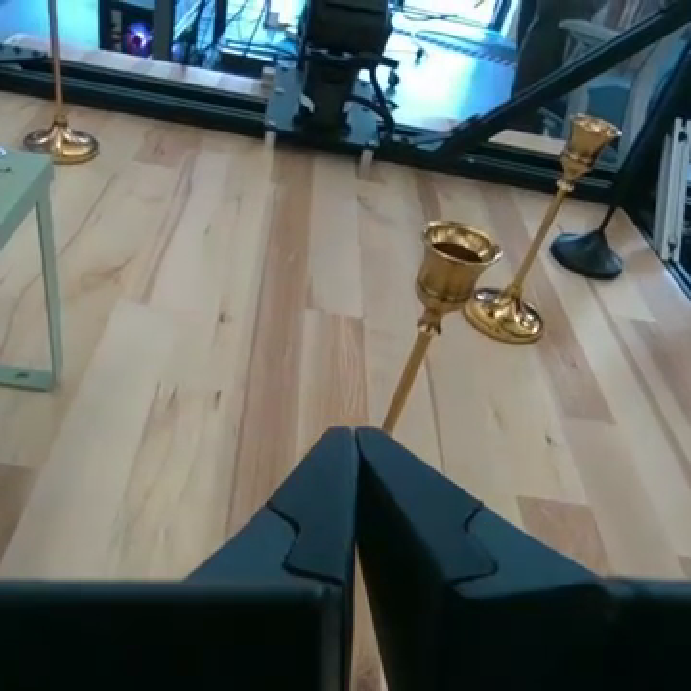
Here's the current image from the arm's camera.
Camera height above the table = 11.3 inches.
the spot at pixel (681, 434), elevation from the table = 0.0 inches.
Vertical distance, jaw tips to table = 8.0 inches.
